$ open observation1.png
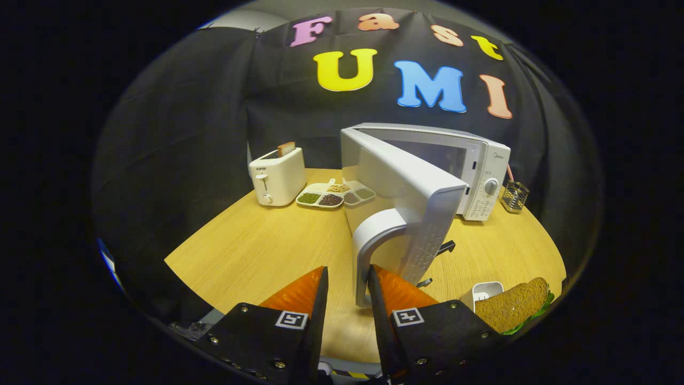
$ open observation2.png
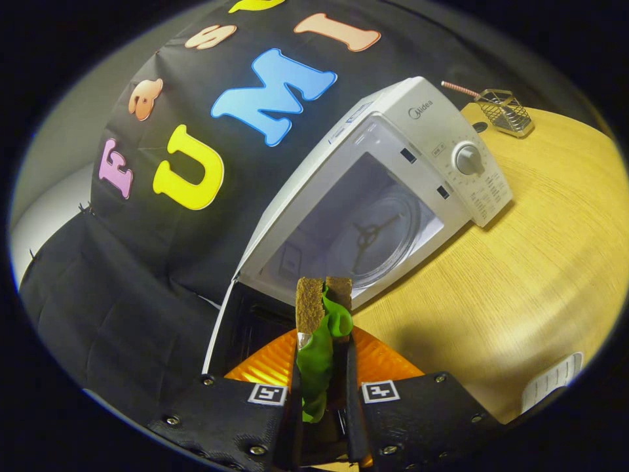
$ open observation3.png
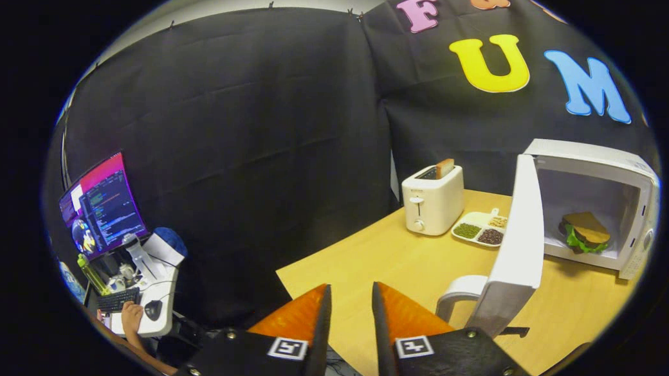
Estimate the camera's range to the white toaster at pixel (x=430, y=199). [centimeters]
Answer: About 46.7 cm.
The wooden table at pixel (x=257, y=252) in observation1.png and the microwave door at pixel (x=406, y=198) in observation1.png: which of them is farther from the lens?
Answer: The wooden table.
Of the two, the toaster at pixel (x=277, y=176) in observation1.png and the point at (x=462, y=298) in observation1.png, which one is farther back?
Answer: The toaster at pixel (x=277, y=176) in observation1.png.
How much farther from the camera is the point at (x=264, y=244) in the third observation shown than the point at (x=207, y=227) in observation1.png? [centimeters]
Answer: 41.2 cm.
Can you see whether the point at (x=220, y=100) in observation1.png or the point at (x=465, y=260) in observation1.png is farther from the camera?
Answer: The point at (x=220, y=100) in observation1.png.
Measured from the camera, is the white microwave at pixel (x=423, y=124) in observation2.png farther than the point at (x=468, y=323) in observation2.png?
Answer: No.
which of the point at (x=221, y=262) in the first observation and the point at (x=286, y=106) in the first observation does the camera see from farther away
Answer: The point at (x=286, y=106) in the first observation.
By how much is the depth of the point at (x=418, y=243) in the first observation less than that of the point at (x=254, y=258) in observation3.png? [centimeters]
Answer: 71.4 cm.
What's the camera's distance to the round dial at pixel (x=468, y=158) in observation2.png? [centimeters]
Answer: About 17.3 cm.
